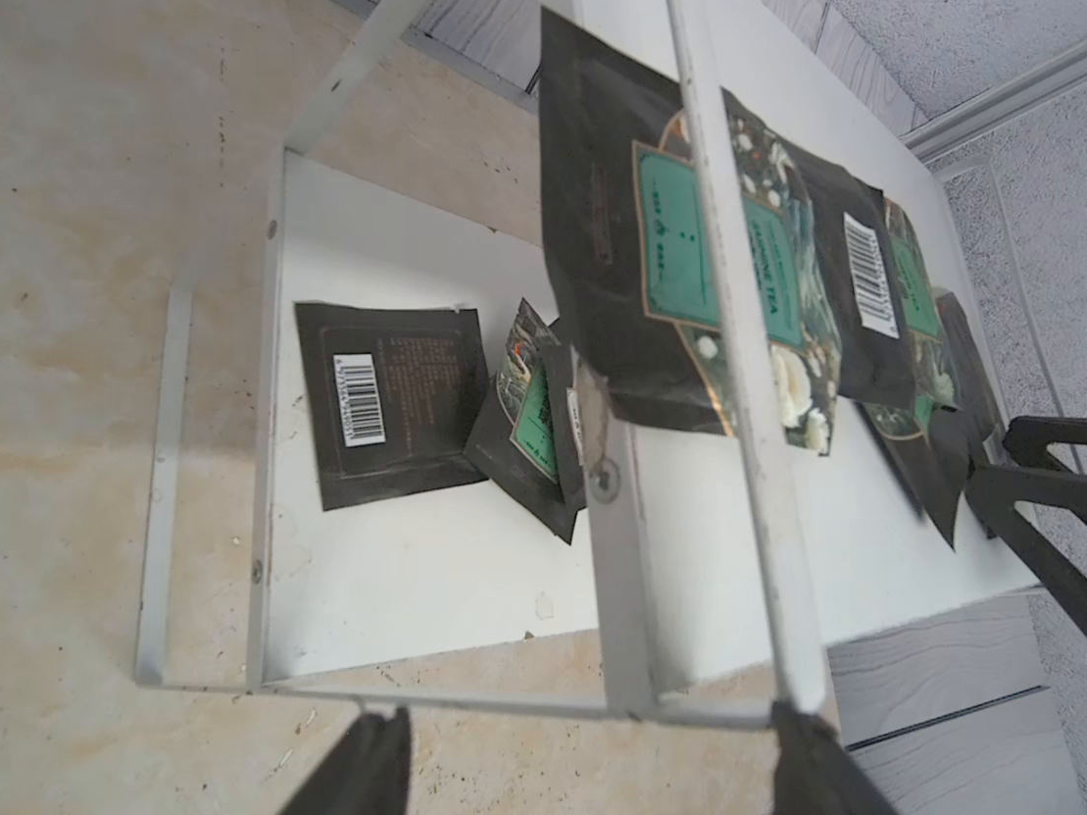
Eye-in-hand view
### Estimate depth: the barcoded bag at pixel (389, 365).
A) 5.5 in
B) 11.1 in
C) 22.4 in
B

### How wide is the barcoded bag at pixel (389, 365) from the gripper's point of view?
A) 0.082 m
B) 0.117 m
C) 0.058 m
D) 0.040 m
A

